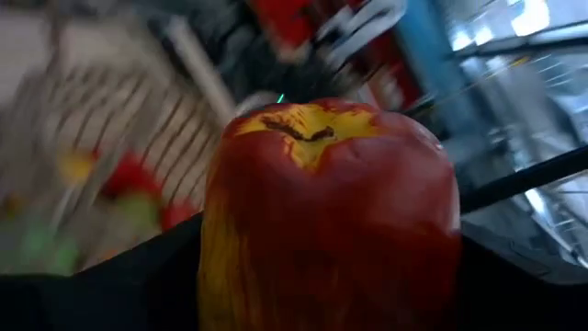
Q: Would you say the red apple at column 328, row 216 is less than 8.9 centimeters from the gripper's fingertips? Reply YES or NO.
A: YES
